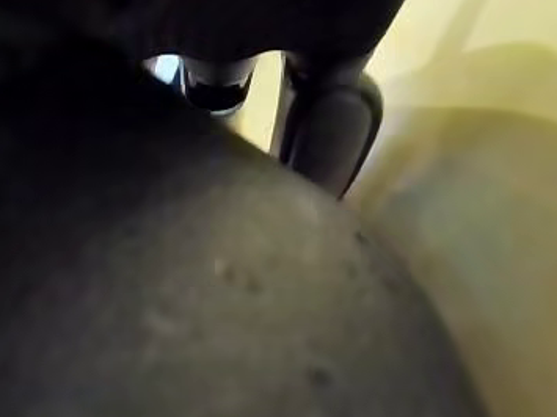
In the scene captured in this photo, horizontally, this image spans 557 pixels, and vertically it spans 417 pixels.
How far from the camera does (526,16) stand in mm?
123

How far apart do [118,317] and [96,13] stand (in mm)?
36

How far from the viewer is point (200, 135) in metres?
0.063

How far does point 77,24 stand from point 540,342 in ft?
0.293

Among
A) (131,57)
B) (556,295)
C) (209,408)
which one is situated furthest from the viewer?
(556,295)

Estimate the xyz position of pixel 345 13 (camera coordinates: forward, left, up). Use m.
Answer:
(0.076, -0.009, 0.026)

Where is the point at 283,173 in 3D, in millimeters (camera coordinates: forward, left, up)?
(67, 0, 4)

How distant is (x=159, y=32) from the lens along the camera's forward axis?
0.242ft

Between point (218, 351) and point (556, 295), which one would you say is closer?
point (218, 351)

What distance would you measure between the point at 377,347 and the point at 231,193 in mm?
24

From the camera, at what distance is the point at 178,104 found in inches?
2.55

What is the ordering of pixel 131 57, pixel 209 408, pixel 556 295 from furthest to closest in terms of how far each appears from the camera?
pixel 556 295
pixel 131 57
pixel 209 408

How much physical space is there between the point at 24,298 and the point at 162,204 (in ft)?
0.060

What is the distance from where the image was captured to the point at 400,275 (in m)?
0.071

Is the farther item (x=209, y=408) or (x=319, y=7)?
(x=319, y=7)

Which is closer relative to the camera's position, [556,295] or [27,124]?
[27,124]

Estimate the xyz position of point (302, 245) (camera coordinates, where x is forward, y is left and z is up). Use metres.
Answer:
(0.060, -0.003, -0.004)

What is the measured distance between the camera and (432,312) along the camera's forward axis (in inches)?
2.82

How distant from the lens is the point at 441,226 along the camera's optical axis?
0.114 meters

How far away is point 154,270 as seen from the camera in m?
0.049

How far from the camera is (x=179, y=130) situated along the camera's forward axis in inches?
2.43
